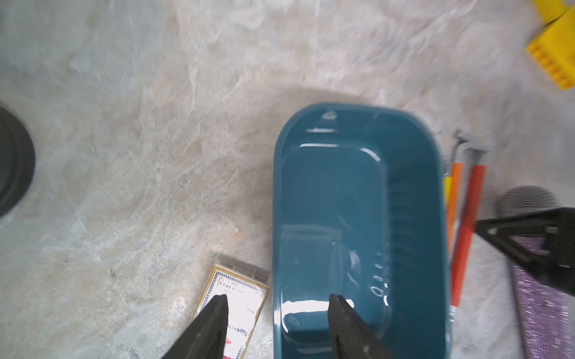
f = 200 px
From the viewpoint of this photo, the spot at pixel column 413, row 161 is 21 centimeters away.
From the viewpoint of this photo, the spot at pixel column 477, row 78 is 28 centimeters away.
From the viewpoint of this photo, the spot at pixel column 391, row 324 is 23 centimeters away.
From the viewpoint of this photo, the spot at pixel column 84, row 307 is 18 centimeters away.
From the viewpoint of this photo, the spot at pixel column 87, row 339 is 18 centimeters away.
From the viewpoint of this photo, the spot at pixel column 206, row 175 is 21 centimeters away.
